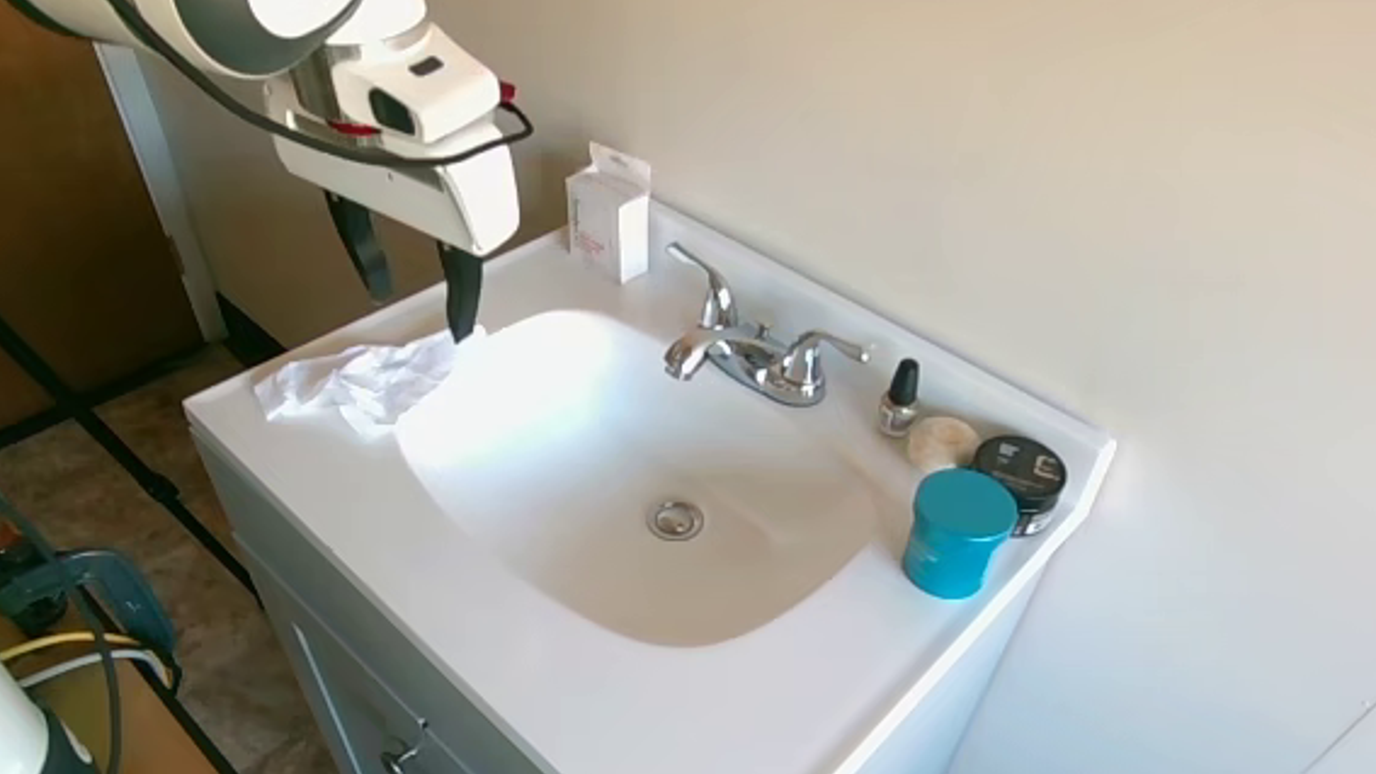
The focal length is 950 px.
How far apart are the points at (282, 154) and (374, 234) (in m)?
0.080
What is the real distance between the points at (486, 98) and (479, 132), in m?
0.020
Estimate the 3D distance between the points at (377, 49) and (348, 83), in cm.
2.6
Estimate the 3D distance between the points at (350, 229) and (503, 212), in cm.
15.7
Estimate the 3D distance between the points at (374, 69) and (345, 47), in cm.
1.8
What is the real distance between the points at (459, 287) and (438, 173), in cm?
9.3
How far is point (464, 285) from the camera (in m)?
0.670
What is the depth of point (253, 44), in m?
0.459
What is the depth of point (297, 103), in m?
0.625
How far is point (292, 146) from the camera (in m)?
0.660
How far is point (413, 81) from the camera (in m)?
0.553
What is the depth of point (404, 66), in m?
0.556
